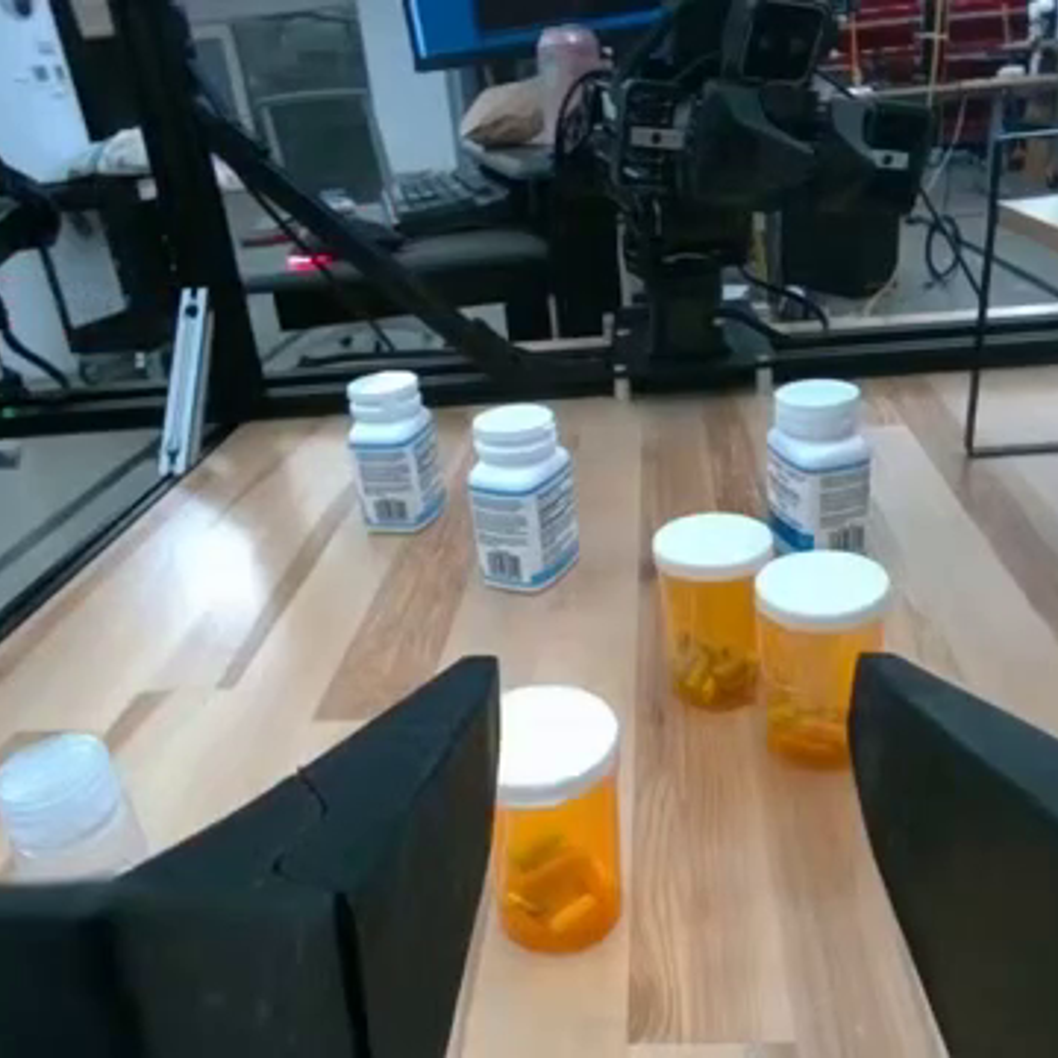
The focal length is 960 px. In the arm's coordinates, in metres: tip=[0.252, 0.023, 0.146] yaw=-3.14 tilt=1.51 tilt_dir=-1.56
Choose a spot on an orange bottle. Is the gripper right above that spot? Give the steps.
Orange bottle: at (553, 818)
Going straight down, the gripper lands: below the picture
Gap right in the picture ≈ -0.033 m
Gap up in the picture ≈ 0.110 m
Picture right, in the arm's axes = (cos(yaw), sin(yaw)) = (cos(-3.14), sin(-3.14)) = (-1.000, -0.002)
Picture up, in the arm's axes = (-sin(yaw), cos(yaw)) = (0.002, -1.000)
Move = gap right × picture right + gap up × picture up = -0.033 × (-1.000, -0.002) + 0.110 × (0.002, -1.000) = (0.033, -0.110) m
Goal = tip + move = (0.252, 0.023) + (0.033, -0.110) = (0.285, -0.087) m
Length of the move = √(0.033² + (-0.110)²) = 0.115 m
Lined up (within 0.02 m)? 0.115 ≥ 0.02, so no
